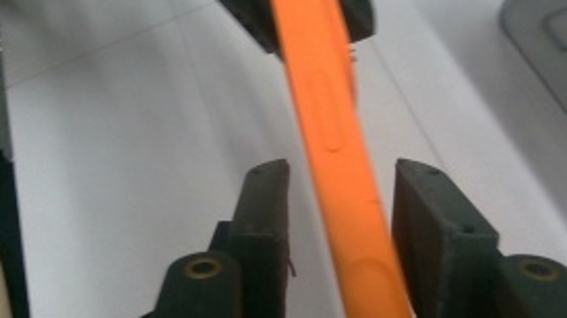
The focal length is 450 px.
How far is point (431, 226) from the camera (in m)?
0.077
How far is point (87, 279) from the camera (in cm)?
20.9
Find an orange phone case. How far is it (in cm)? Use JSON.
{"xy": [313, 34], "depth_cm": 10.0}
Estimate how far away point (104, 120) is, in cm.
24.1
